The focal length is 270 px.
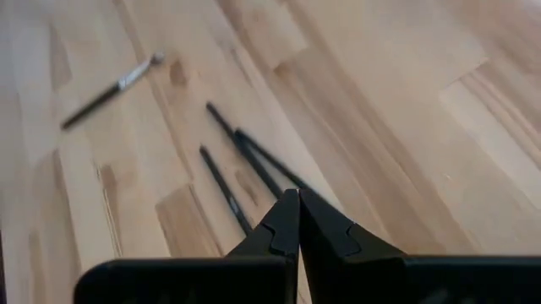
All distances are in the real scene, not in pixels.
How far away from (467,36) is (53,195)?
1.225 feet

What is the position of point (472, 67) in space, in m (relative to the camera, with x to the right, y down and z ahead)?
(0.125, -0.054, 0.172)

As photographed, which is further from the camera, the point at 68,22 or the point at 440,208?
the point at 68,22

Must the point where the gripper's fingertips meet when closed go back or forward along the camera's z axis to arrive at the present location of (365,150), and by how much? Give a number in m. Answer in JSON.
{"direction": "forward", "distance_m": 0.072}

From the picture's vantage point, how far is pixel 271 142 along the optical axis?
0.20m

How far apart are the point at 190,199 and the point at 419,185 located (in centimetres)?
16.3

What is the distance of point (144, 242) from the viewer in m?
0.22

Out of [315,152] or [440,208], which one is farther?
[315,152]

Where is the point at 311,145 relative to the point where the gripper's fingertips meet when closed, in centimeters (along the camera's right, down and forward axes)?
(1.6, -2.3, 8.5)

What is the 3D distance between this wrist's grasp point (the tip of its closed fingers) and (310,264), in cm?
3.0

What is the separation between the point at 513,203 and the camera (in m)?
0.15

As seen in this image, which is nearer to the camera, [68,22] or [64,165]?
[64,165]

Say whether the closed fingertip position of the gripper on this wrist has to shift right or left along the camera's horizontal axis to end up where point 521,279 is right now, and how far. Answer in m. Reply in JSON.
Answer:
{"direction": "right", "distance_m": 0.021}

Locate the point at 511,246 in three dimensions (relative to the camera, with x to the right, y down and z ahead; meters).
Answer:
(0.126, 0.050, 0.144)

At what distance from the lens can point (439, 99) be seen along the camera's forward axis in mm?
174

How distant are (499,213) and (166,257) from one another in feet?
0.72

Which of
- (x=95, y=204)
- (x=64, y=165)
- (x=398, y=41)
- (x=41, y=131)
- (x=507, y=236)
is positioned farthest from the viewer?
(x=41, y=131)

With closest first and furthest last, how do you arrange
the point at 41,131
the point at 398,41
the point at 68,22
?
the point at 398,41, the point at 41,131, the point at 68,22

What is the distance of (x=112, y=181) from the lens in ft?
0.81

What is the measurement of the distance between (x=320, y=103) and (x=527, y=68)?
12.4 cm

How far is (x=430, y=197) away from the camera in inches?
6.39

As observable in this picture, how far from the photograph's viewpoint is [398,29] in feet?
0.64

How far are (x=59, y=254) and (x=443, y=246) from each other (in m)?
0.31

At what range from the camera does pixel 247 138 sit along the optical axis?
8.33 inches

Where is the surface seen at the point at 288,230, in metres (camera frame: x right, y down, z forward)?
(0.004, 0.020, 0.070)

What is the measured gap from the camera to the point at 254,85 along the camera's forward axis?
0.729 ft

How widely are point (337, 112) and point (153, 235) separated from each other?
172 millimetres
